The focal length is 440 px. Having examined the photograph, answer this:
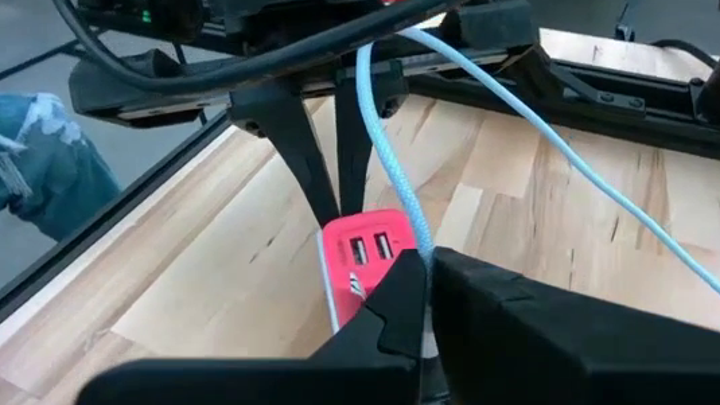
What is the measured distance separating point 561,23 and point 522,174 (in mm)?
2209

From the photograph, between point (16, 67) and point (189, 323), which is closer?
point (189, 323)

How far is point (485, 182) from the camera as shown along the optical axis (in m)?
0.29

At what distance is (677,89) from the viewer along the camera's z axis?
337mm

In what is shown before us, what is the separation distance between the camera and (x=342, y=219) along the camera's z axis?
16.2 cm

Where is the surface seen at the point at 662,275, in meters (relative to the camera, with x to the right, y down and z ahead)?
(0.168, 0.040, 0.235)

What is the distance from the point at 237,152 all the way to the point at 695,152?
334 millimetres

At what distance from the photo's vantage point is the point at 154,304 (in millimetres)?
233

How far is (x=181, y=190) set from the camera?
296mm

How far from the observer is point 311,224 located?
27.2 cm

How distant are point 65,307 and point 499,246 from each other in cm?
23.8

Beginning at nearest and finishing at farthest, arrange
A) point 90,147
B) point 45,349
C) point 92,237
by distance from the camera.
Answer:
point 45,349, point 92,237, point 90,147

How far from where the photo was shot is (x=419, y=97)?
1.222ft

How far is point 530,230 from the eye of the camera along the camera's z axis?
0.859 ft

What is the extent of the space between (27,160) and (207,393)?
0.78 m

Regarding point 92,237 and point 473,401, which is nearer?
point 473,401

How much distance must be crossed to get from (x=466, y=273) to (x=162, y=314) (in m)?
0.20

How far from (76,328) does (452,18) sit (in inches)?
9.11

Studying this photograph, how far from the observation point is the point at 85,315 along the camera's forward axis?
23.0cm

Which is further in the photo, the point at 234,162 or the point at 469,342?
the point at 234,162

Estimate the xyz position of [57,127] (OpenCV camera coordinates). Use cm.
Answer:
(-45.5, -11.4, 66.8)

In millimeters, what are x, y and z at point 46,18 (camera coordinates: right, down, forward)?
(-1678, -989, 2365)

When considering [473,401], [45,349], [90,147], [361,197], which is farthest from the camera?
[90,147]
